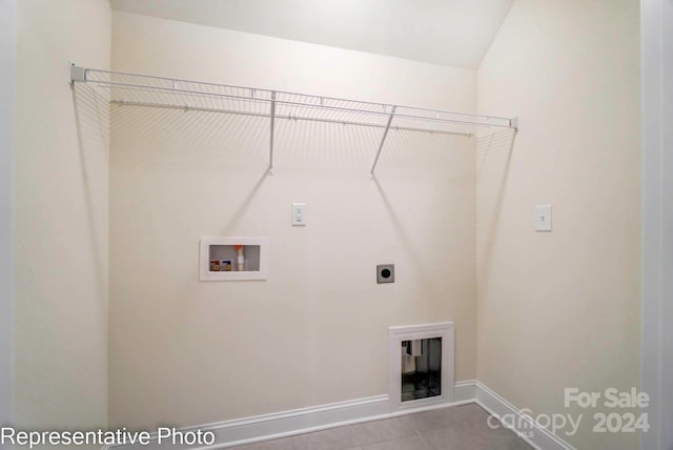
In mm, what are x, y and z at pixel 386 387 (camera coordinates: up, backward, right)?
(-992, -1700, 305)

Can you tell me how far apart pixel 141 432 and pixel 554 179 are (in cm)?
239

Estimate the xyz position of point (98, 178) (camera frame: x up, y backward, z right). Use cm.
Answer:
(21, -125, -106)

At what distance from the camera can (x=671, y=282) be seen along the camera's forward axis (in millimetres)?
850

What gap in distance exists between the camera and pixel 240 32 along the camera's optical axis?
1488mm

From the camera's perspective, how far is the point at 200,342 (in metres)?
1.44

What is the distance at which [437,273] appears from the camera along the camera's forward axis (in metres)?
1.79

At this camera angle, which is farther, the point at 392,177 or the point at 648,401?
the point at 392,177

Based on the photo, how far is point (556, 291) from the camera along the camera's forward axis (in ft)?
4.47

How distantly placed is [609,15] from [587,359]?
1460 millimetres

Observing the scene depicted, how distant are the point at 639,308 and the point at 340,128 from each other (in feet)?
5.07

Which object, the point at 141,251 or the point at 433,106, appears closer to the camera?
the point at 141,251

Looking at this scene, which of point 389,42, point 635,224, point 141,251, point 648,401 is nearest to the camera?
point 648,401

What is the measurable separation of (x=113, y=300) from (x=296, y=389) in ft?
3.43

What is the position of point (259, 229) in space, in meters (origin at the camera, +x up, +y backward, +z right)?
(-0.03, -1.52, -0.42)

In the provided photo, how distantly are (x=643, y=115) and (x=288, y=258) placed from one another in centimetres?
153

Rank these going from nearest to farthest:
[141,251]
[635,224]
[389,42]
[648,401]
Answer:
[648,401] < [635,224] < [141,251] < [389,42]

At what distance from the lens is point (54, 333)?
937 mm

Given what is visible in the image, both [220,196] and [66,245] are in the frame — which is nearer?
[66,245]

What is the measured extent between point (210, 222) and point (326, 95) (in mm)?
961

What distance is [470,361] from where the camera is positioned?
6.09 ft

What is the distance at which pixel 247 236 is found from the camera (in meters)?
1.50

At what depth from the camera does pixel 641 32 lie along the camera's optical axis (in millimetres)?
921
